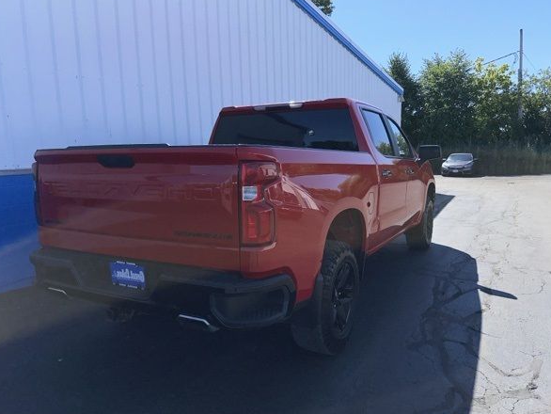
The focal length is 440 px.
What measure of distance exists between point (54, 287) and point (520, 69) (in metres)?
40.2

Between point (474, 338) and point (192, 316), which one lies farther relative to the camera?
point (474, 338)

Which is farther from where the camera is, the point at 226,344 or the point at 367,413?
the point at 226,344

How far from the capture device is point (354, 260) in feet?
11.9

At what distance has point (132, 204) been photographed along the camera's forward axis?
2865 millimetres

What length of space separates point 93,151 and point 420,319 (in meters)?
3.18

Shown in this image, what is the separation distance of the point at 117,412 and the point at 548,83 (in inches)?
1668

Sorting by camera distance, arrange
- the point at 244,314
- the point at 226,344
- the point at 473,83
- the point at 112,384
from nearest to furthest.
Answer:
the point at 244,314 < the point at 112,384 < the point at 226,344 < the point at 473,83

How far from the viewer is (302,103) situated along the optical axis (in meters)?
4.30

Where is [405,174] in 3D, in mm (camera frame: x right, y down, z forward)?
(1529, -381, 5204)

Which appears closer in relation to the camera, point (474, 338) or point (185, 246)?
point (185, 246)

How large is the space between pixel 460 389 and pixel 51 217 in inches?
124

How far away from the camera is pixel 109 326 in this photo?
4064 millimetres

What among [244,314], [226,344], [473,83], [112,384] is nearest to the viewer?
[244,314]

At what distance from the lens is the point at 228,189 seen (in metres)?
2.54

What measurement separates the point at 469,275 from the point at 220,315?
13.5ft

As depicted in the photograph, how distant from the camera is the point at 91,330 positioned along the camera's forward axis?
13.1 ft

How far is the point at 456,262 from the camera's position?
6.19 m

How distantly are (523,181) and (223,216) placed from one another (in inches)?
974

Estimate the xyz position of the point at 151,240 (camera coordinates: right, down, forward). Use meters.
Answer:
(-0.79, 0.21, 2.82)

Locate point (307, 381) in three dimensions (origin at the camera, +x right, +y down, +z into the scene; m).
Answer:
(0.23, 1.23, 3.11)

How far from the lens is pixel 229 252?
101 inches

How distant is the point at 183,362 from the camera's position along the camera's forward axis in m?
3.40
